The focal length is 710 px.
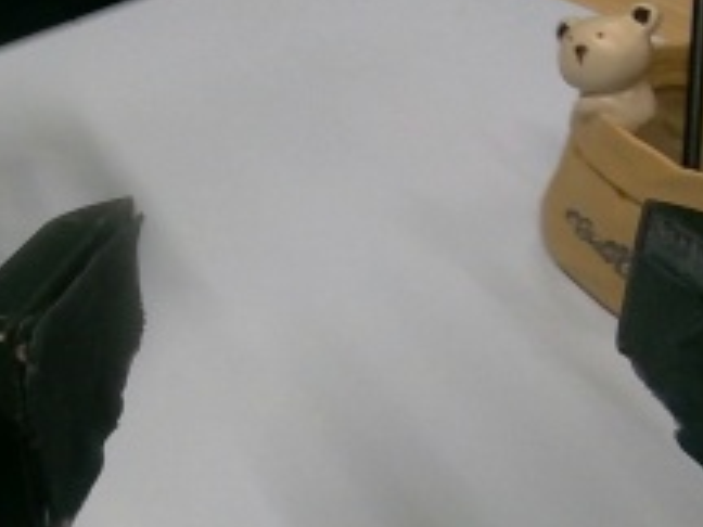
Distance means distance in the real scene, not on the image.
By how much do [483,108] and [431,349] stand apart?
0.153 m

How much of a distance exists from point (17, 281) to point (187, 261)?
0.784ft

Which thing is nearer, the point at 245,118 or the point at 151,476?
the point at 151,476

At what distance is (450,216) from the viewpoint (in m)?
0.310

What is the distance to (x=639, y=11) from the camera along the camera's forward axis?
0.213m

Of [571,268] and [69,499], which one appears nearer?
[69,499]

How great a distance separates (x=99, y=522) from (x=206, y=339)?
7.6cm

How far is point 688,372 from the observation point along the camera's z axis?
0.281 ft

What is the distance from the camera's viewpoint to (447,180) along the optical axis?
0.327 meters

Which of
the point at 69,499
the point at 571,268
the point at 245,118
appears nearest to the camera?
the point at 69,499

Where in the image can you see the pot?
(698,193)

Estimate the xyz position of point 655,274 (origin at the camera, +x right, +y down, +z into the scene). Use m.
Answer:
(0.038, 0.001, 0.092)

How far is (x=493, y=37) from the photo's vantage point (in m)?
0.410

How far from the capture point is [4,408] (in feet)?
0.210

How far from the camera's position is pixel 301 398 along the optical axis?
0.834 ft

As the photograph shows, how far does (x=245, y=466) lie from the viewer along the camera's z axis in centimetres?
23.8

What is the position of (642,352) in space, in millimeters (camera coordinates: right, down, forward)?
(37, 11, 94)

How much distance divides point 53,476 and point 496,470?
18.3 centimetres
